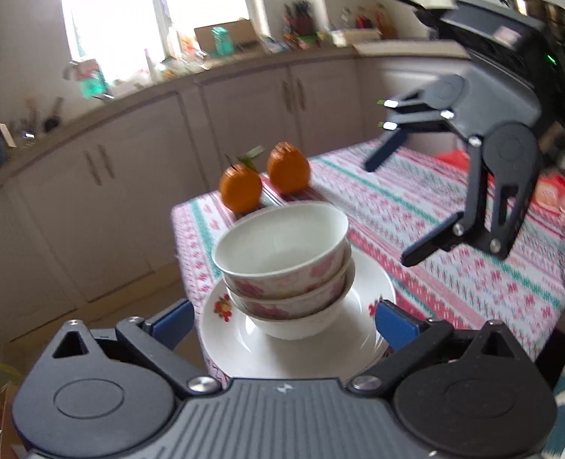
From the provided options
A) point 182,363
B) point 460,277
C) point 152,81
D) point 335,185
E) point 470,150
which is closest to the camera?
point 182,363

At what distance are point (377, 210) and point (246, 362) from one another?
1.035 ft

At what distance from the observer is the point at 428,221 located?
381 millimetres

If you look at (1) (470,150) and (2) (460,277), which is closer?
(1) (470,150)

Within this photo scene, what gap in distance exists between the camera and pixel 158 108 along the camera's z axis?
885 mm

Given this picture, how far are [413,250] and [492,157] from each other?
8.2 centimetres

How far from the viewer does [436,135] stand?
0.95 meters

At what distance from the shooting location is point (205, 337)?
227 millimetres

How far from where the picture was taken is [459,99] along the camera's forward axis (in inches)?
6.38

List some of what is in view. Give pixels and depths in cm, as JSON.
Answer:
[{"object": "table", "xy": [419, 199], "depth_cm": 43.5}, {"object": "plates", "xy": [366, 284], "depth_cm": 26.4}]

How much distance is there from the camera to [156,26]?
1.14 metres

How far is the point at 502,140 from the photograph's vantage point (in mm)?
127

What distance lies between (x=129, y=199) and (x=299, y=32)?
1278mm

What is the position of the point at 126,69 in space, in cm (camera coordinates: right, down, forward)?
(-84.3, -87.2, 115.5)

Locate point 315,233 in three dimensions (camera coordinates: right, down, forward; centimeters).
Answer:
(3.0, 0.3, 25.0)

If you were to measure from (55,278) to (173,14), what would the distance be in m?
1.50

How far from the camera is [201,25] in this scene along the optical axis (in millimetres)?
1177

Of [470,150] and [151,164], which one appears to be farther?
[151,164]
